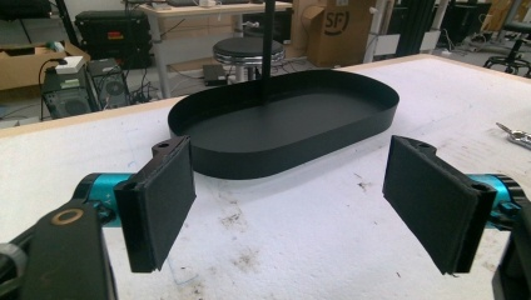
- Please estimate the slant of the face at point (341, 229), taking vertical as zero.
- 90°
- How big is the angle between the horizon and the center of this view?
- 32°
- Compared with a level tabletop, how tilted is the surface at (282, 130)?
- 3°
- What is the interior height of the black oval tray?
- 3.4 cm
